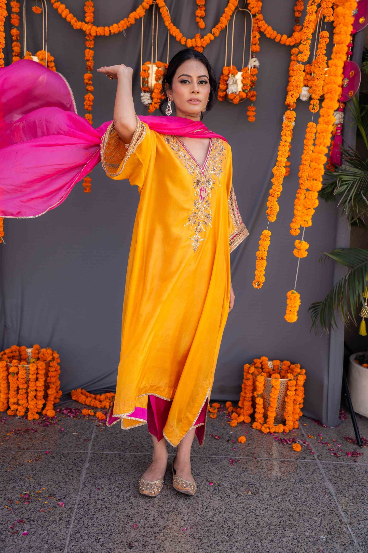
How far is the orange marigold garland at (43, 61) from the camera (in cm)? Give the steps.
Edges: (35, 54), (55, 69)
True size ≈ 14.3 cm
Apparent size = √((55 - 35)² + (69 - 54)²) = 25 px
Focal length ≈ 450 px
Depth = focal length × true size / apparent size = 450 × 14.3 / 25 = 257.4 cm
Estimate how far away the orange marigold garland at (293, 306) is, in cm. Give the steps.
Edges: (294, 289), (291, 322)
True size ≈ 11.8 cm
Apparent size = √((294 - 291)² + (322 - 289)²) = 33 px
Depth = focal length × true size / apparent size = 450 × 11.8 / 33 = 160.9 cm
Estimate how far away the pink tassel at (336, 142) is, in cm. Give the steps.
Edges: (337, 124), (335, 166)
True size ≈ 23.1 cm
Apparent size = √((337 - 335)² + (166 - 124)²) = 42 px
Depth = focal length × true size / apparent size = 450 × 23.1 / 42 = 247.5 cm
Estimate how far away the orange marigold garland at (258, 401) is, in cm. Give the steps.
Edges: (260, 374), (257, 429)
True size ≈ 32.5 cm
Apparent size = √((260 - 257)² + (429 - 374)²) = 55 px
Depth = focal length × true size / apparent size = 450 × 32.5 / 55 = 265.9 cm
